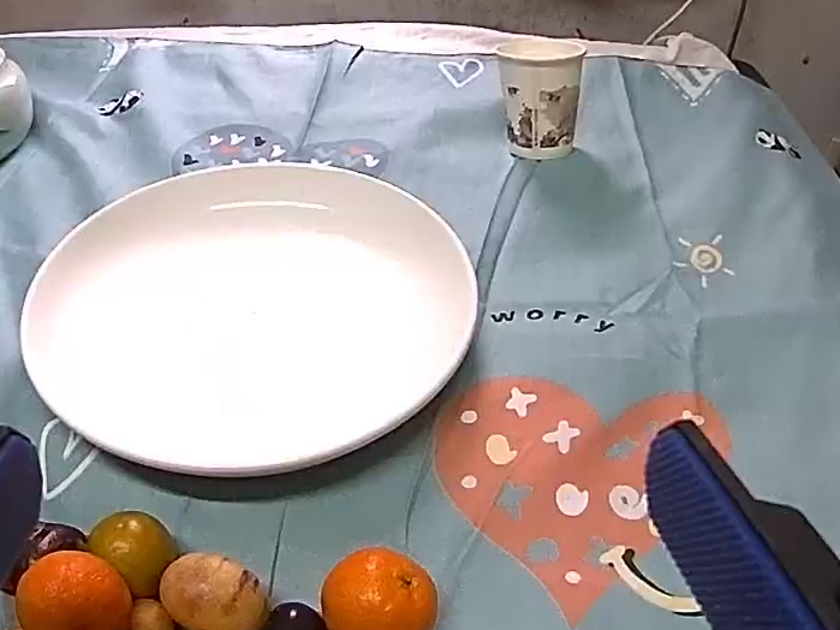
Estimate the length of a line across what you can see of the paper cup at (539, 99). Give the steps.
Physical span ≈ 5.9 cm
Edge pixels: (502, 99), (578, 99)
Span in the image = 578 - 502 = 76 px
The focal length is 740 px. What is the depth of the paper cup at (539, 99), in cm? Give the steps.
Depth = focal length · physical span / span in the image = 740 · 5.9 / 76 = 57.4 cm
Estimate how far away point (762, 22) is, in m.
1.113
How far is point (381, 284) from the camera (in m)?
0.443
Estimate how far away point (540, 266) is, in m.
0.460
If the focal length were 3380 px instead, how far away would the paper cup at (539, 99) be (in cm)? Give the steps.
Depth = focal length · physical span / span in the image = 3380 · 5.9 / 76 = 262.4 cm
